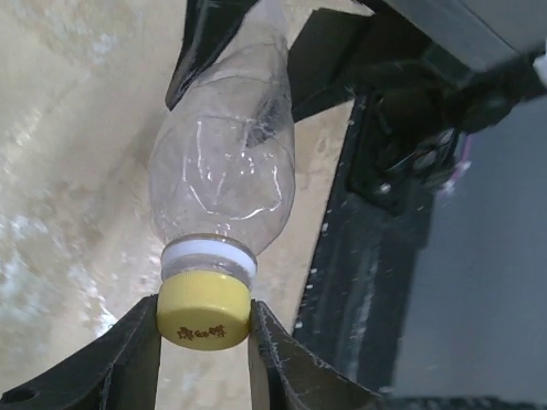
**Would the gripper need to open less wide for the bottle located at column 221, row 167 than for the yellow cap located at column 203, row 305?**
No.

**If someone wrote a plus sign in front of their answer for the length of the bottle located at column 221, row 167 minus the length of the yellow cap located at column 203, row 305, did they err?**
No.

